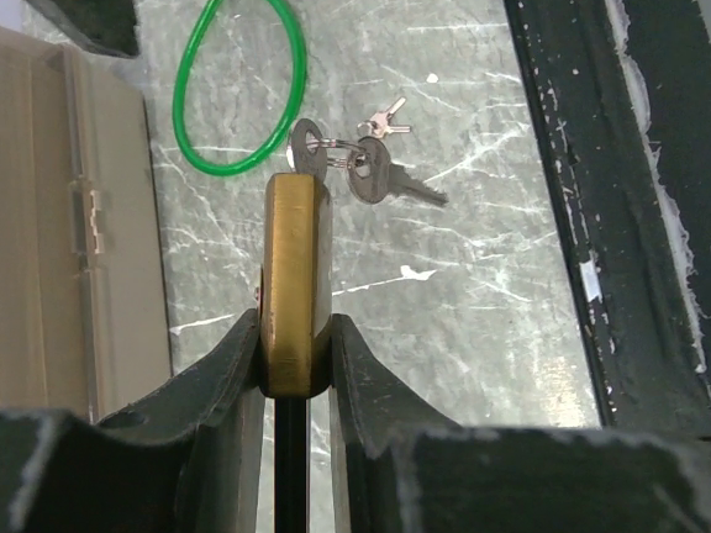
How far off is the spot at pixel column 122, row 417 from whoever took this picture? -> 74 mm
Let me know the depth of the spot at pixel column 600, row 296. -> 407 mm
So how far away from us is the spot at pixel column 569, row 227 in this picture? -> 423 mm
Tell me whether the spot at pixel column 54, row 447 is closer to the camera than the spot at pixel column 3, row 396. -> Yes
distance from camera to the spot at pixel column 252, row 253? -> 563 mm
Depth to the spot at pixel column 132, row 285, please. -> 565 mm
